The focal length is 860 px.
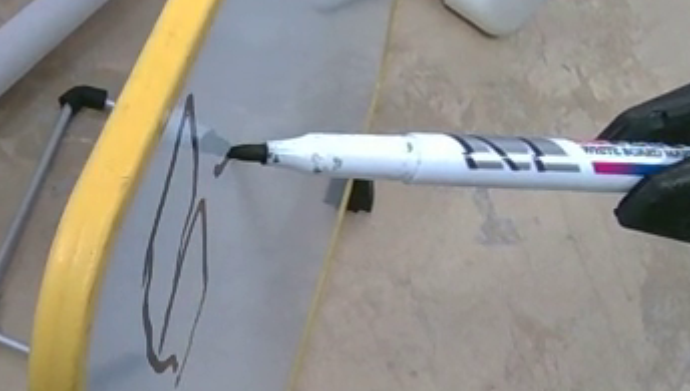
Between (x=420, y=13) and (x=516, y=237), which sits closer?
(x=516, y=237)

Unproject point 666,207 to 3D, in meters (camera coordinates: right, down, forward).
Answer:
(0.061, 0.003, 0.186)

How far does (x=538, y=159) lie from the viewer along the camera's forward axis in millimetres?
179

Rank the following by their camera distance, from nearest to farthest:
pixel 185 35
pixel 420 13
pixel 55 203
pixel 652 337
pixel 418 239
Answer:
pixel 185 35
pixel 55 203
pixel 418 239
pixel 652 337
pixel 420 13

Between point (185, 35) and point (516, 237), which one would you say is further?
point (516, 237)

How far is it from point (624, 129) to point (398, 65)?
14.63 inches

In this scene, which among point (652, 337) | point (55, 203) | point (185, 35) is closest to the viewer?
point (185, 35)

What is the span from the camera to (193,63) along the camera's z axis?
116 millimetres

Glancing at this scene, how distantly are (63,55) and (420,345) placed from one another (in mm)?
243

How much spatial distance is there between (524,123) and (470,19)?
77mm

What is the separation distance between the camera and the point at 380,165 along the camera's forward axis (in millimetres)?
170

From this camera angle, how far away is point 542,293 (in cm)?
51.0

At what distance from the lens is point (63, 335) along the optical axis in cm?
9.4

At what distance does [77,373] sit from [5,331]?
0.296 m

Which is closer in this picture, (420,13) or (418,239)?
(418,239)

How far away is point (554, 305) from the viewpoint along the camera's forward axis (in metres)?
0.509

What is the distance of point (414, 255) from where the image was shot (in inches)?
19.09

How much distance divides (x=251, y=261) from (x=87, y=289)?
0.332ft

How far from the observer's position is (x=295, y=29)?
0.616 ft

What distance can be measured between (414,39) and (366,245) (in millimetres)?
163

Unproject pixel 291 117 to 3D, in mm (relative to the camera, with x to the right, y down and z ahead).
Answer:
(-13, -17, 202)

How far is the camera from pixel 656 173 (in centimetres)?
18.5

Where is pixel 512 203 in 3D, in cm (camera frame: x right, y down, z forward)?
(9.4, 0.7, 53.7)
